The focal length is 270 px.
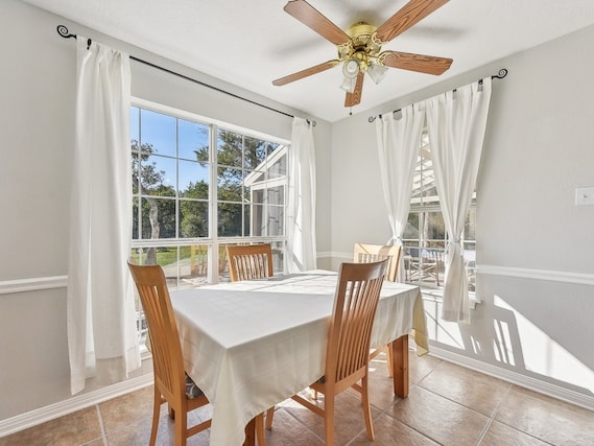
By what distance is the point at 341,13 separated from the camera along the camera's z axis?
1.75 meters

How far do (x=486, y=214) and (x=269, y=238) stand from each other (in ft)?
6.73

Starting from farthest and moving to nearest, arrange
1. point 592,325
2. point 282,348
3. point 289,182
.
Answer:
point 289,182
point 592,325
point 282,348

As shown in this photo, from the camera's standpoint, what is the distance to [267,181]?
3.09 metres

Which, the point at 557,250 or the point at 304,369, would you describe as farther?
the point at 557,250

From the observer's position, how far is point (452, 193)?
2492 millimetres

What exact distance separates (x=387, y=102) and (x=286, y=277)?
7.24ft

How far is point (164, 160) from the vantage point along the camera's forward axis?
2.29 meters

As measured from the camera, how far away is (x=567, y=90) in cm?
206

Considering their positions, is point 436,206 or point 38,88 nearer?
point 38,88

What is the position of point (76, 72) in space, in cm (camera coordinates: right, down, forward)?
(-145, -99, 174)

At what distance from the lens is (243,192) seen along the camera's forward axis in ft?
9.30

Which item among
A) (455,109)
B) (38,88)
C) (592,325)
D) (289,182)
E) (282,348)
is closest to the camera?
(282,348)

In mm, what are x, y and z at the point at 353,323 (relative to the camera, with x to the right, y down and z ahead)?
(279, 504, 1397)

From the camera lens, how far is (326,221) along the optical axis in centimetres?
363

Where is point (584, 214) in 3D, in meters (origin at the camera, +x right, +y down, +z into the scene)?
(1.96, -0.06, 1.99)

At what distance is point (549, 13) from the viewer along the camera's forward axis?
72.1 inches

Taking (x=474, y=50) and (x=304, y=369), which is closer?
(x=304, y=369)

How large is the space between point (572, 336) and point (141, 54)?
3772 mm

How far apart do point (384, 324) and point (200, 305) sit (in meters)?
1.11

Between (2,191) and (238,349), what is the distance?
5.71 feet

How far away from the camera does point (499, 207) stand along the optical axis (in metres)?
2.34

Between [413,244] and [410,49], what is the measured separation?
1764mm
